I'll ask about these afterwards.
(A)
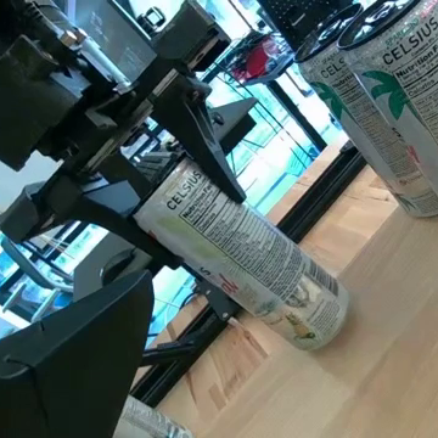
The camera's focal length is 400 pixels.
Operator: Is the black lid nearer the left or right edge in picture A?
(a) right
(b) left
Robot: a
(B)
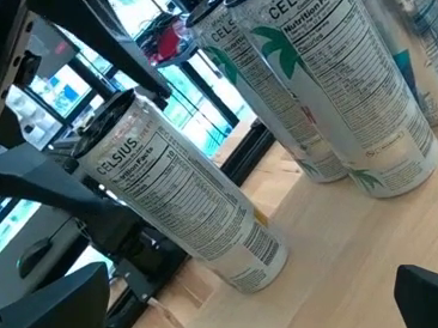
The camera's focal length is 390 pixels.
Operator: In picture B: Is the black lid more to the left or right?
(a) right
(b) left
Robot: b
